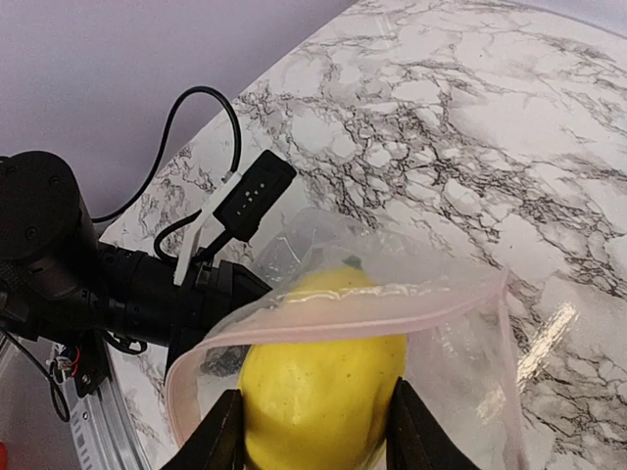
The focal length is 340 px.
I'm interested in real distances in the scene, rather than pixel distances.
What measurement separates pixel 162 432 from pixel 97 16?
0.541 metres

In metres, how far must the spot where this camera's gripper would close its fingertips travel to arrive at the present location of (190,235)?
0.120

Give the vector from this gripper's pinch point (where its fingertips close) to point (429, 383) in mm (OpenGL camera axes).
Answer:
(75, -44, -95)

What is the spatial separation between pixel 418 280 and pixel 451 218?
0.184ft

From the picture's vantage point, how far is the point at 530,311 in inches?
7.32

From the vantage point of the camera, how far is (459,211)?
9.66 inches

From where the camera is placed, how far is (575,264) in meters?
0.182

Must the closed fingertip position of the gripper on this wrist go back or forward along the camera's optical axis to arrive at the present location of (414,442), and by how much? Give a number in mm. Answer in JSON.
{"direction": "back", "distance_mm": 30}

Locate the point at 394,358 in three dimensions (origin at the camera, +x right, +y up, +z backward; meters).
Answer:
(0.025, -0.035, -0.088)

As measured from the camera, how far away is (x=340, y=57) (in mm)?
424

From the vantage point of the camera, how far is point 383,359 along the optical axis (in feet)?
0.277

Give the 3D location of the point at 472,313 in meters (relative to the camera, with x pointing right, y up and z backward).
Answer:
(0.112, -0.055, -0.204)

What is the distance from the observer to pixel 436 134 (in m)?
0.289

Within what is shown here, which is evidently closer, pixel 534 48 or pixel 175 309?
pixel 175 309

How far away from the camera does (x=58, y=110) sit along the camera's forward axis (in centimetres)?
39.4

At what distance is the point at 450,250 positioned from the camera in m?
0.234

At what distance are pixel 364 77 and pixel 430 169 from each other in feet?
0.563

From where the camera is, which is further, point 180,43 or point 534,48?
point 180,43

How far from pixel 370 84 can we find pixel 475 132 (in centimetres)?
14.8

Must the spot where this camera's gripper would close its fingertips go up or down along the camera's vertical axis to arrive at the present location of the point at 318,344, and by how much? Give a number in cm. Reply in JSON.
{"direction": "up", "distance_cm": 2.3}

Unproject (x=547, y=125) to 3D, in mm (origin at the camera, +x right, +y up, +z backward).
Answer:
(216, 96, -239)

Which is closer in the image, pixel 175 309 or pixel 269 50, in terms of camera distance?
pixel 175 309

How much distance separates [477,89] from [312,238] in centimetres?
22.7

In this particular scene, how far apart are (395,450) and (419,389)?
0.126 metres

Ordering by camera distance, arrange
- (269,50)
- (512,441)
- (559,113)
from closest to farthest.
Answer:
(512,441), (559,113), (269,50)

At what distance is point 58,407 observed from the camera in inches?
13.16

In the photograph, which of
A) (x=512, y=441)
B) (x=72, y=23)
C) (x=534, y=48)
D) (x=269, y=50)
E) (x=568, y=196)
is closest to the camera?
(x=512, y=441)
